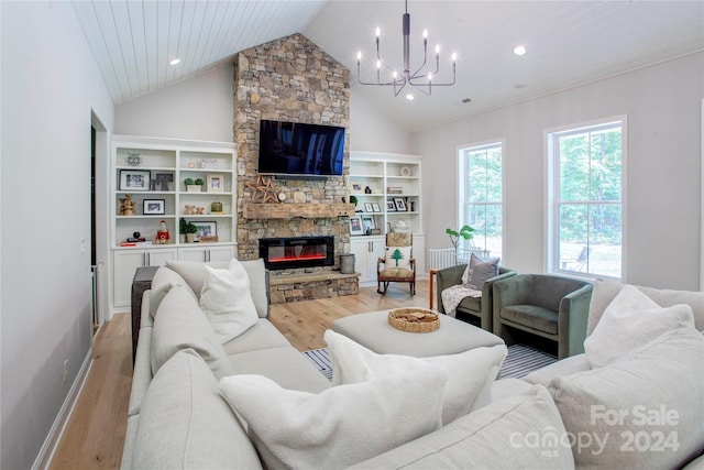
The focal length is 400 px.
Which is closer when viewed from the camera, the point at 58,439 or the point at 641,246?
the point at 58,439

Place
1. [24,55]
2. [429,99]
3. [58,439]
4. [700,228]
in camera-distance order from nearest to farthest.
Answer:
[24,55]
[58,439]
[700,228]
[429,99]

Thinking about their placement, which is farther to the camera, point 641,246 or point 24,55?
point 641,246

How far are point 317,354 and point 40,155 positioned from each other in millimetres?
2514

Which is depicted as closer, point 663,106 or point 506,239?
point 663,106

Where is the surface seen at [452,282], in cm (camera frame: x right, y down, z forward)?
(112, 53, 444)

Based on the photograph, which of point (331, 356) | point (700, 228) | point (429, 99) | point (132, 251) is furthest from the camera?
point (429, 99)

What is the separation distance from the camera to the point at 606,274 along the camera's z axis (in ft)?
15.1

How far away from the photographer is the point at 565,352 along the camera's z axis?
3.05 meters

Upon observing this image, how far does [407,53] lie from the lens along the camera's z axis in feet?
11.0

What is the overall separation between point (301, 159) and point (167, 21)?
8.61 feet

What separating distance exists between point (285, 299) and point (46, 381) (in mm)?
3625

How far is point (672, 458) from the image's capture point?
38.4 inches

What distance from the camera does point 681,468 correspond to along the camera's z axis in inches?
39.4

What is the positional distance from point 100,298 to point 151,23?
2990 millimetres

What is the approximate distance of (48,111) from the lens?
2.30 metres

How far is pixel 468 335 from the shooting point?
2760mm

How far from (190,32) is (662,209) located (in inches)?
201

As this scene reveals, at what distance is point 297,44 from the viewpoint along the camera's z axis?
6.05 m

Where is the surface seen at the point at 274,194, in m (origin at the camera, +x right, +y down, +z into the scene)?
(-1.14, -0.60, 5.89)

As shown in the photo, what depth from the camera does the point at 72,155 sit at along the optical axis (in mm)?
2887

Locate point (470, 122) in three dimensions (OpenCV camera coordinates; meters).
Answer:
(1.86, -1.77, 6.30)

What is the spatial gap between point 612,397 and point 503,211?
515cm
